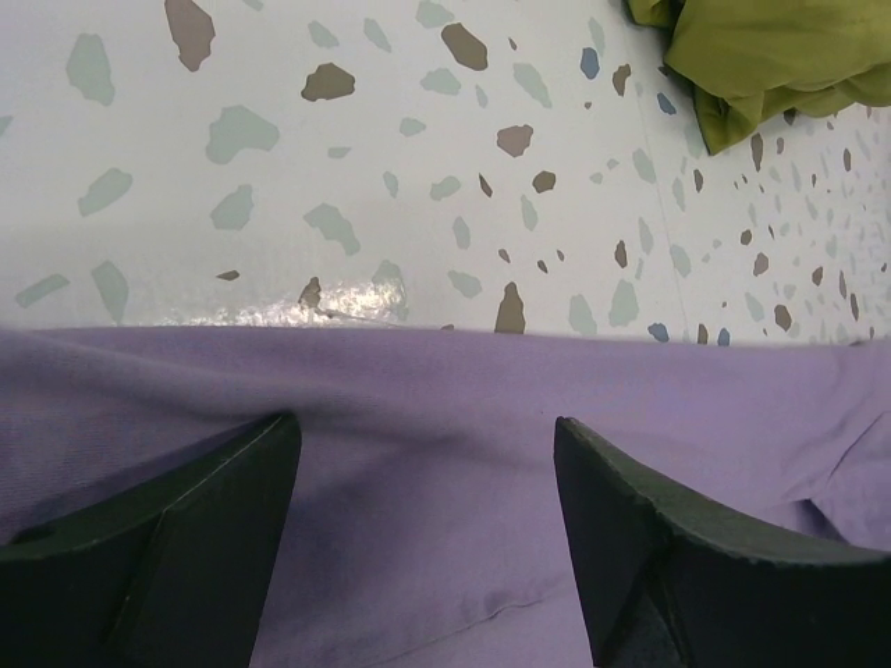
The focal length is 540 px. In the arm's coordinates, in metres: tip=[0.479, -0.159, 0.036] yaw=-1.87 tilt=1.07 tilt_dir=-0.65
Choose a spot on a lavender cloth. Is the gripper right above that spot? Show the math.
Lavender cloth: pixel (422, 555)
Spot straight below the gripper: (393, 426)
Gap right in the image ≈ 0.013 m
Gap up in the image ≈ -0.041 m
Image right, in the arm's axes = (cos(yaw), sin(yaw)) = (cos(-1.87), sin(-1.87)) = (-0.295, -0.956)
Image up, in the arm's axes = (-sin(yaw), cos(yaw)) = (0.956, -0.295)
Move = gap right × image right + gap up × image up = 0.013 × (-0.295, -0.956) + (-0.041) × (0.956, -0.295) = (-0.043, 0.000) m
New position = tip + move = (0.479, -0.159) + (-0.043, 0.000) = (0.436, -0.159) m
Length of the move = √((-0.043)² + 0.000²) = 0.043 m
Lined up (within 0.02 m)? 0.043 ≥ 0.02, so no
